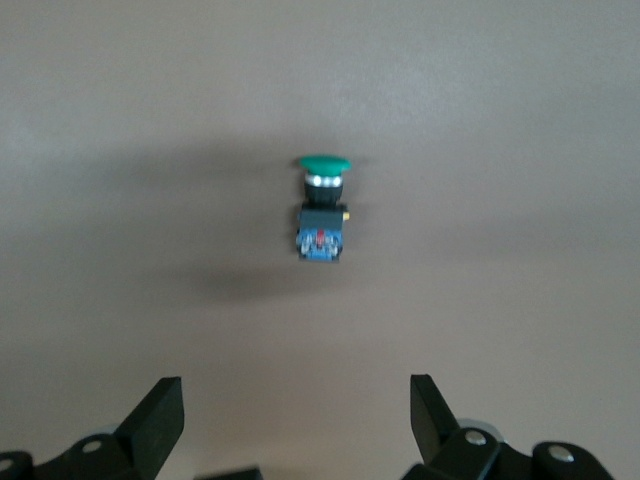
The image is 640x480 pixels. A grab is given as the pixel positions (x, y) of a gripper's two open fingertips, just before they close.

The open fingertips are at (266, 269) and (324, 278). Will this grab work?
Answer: No

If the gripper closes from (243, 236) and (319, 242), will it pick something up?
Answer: No

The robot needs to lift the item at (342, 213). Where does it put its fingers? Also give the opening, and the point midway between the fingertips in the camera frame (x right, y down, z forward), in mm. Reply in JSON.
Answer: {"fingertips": [[287, 202], [360, 208]], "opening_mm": 59, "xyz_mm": [2, -29, 308]}

